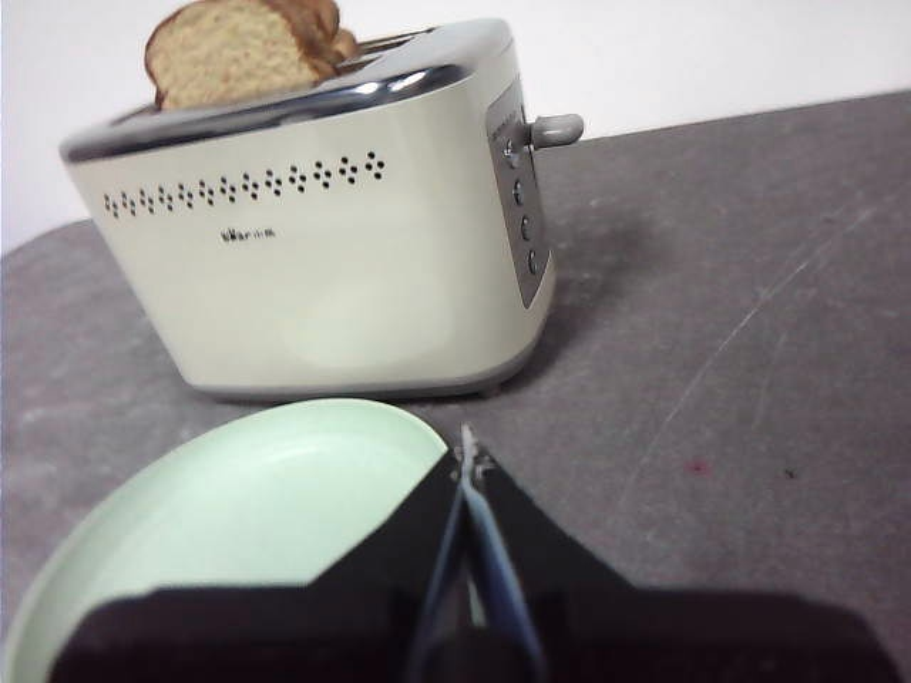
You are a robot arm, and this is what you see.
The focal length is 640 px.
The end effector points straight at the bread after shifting 12.7 cm to the left and 8.7 cm up.
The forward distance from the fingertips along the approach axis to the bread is 24.5 cm.
